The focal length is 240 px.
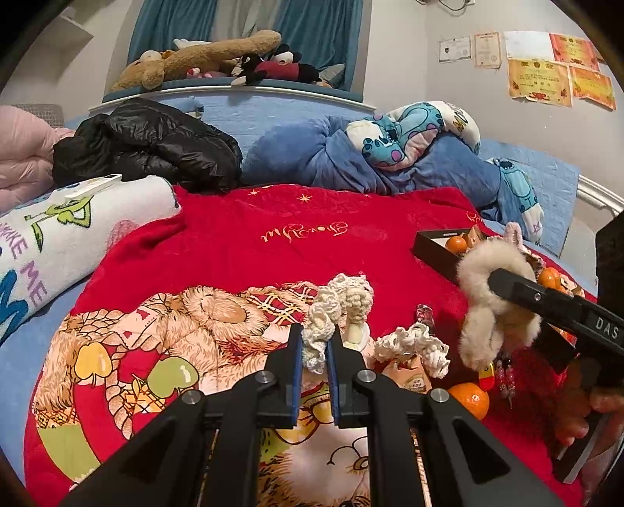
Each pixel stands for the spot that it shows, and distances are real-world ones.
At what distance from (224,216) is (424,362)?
41.8 centimetres

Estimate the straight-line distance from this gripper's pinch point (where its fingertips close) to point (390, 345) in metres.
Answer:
0.056

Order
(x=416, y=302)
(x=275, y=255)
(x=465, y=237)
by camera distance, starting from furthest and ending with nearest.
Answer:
(x=465, y=237), (x=275, y=255), (x=416, y=302)

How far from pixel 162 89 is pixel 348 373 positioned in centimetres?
134.8

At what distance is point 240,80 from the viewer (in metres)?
0.829

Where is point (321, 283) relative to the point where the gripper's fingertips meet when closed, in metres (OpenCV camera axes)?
(0.011, -0.017, 0.140)

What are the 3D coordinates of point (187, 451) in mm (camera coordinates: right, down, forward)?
(-33, 49, 42)

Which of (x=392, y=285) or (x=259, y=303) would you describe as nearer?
(x=259, y=303)

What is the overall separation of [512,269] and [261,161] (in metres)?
0.700

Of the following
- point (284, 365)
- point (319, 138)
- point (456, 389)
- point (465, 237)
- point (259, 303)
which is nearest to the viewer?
point (284, 365)

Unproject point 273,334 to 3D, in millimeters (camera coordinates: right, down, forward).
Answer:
(-33, 57, 195)

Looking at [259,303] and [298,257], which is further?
[298,257]

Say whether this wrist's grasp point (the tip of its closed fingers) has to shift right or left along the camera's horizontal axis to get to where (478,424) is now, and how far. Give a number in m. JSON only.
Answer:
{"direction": "right", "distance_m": 0.051}

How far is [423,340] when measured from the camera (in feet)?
0.437

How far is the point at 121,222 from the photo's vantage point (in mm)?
254

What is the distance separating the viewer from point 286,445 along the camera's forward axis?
109mm

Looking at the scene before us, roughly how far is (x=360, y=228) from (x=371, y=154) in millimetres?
370

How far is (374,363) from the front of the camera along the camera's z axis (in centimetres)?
16.2

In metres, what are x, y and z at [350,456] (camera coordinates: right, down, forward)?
(0.022, 0.112, 0.107)

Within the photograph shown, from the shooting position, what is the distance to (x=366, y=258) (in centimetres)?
34.3

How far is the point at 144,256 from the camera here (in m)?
0.254

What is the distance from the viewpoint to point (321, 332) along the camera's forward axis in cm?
10.5

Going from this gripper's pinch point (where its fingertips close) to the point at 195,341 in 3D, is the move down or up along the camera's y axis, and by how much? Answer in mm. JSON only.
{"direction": "down", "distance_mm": 24}

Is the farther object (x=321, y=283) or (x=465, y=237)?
(x=465, y=237)

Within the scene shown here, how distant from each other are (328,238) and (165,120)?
1.953ft

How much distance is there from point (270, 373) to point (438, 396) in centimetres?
6.1

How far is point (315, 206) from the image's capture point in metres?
0.547
